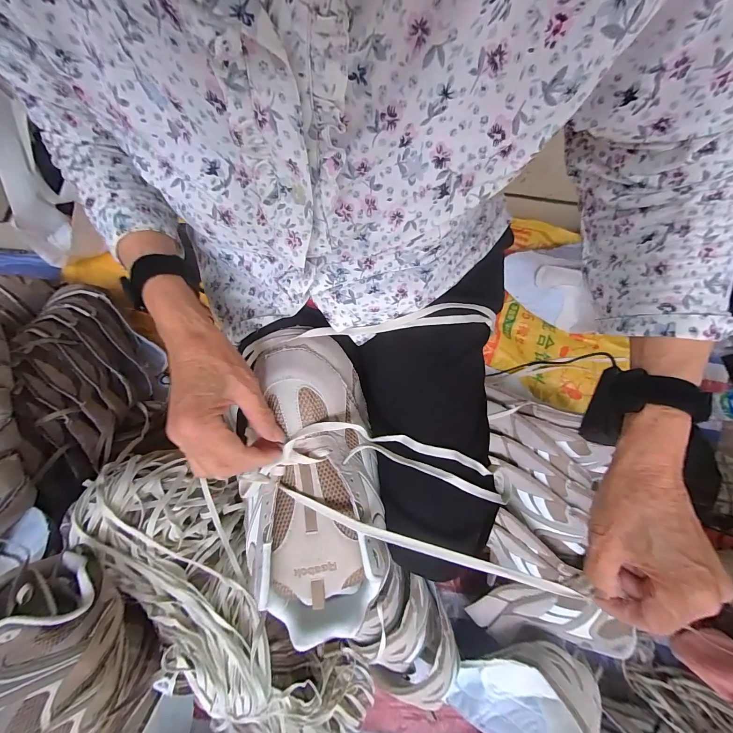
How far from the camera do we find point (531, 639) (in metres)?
0.591

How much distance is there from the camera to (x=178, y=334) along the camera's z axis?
0.265 meters

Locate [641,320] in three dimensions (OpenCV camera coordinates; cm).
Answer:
(21.4, -3.6, 25.5)

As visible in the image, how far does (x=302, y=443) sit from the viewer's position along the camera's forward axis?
0.309 meters

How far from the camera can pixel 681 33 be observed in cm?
16.0

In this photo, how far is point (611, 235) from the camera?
286 millimetres

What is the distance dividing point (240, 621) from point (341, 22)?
0.641 metres

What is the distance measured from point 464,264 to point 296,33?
0.819ft

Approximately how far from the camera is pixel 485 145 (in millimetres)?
196

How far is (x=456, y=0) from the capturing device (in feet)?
0.457

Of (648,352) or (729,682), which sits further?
(729,682)

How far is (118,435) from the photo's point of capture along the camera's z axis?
1.936ft

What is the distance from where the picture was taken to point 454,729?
0.643 metres

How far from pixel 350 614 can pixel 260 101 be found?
1.336 ft

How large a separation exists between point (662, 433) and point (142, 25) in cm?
38.6

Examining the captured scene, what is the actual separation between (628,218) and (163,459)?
0.620 meters

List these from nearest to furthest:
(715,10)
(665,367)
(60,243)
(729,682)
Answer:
1. (715,10)
2. (665,367)
3. (729,682)
4. (60,243)

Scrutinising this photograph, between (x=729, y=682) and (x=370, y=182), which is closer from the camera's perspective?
(x=370, y=182)

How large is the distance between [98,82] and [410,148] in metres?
0.199

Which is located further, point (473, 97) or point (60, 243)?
point (60, 243)

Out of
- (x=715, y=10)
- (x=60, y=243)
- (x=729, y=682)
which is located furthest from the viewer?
(x=60, y=243)

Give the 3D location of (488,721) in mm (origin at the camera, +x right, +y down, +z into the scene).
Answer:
(224, 650, 599)

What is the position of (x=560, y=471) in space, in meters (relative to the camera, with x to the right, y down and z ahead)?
(0.344, 0.185, 0.578)
